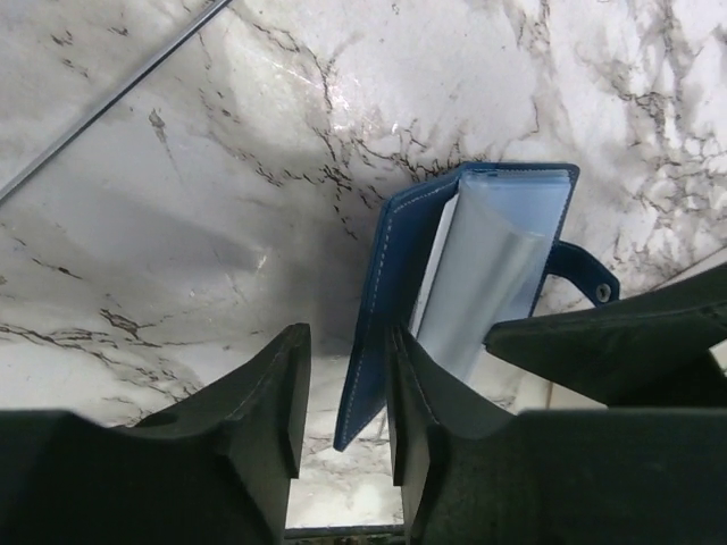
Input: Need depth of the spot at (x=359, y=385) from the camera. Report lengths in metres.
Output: 0.166 metres, roughly.
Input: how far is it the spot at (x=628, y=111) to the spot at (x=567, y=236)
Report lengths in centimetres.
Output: 7.2 centimetres or so.
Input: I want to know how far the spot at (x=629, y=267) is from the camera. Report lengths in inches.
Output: Estimated at 12.2 inches.
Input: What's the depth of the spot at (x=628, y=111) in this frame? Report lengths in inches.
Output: The camera is 9.2 inches from the spot at (x=628, y=111).
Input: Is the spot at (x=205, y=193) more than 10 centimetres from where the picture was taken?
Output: yes
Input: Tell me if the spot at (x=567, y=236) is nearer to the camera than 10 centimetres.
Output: no
